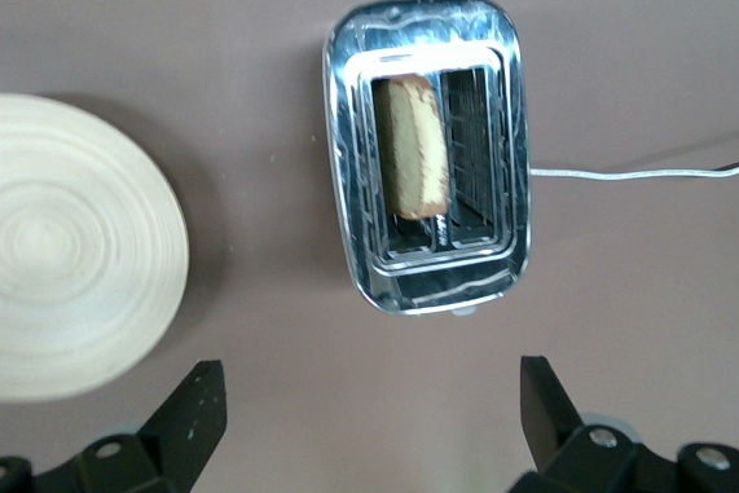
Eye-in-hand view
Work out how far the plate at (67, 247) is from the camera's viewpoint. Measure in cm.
51.5 centimeters

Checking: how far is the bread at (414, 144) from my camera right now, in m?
0.342 meters

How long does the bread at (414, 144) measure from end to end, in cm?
10.2 centimeters

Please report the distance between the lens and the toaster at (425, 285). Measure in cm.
40.2 centimeters

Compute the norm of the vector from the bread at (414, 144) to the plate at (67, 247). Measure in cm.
40.8 centimeters

